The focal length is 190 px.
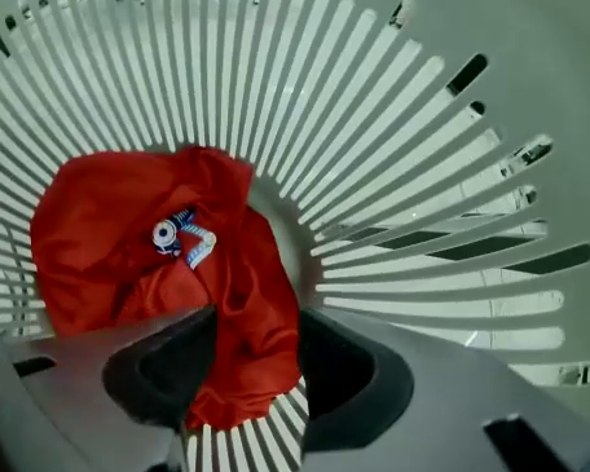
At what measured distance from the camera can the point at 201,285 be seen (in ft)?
0.49

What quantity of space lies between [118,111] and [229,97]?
0.11 m

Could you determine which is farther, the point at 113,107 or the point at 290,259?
the point at 290,259

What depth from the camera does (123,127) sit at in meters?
0.13

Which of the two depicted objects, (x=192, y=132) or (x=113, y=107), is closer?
(x=113, y=107)

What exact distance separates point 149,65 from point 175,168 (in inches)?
3.95

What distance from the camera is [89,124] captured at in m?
0.10

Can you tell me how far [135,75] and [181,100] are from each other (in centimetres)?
4.8

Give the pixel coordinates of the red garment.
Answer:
(123, 242)

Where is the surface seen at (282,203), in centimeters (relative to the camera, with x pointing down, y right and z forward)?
(-3.8, -1.4, 22.9)

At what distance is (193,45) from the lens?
0.303 ft

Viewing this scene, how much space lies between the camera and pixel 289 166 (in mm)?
185

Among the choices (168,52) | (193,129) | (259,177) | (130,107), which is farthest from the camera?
(259,177)

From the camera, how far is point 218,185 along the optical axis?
0.19 meters

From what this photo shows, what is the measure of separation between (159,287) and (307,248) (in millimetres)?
157

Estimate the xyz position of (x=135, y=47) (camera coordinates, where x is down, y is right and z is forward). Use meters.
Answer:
(-0.142, -0.115, 0.076)

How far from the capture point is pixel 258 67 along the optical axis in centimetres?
10.9

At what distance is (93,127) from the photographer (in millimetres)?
107
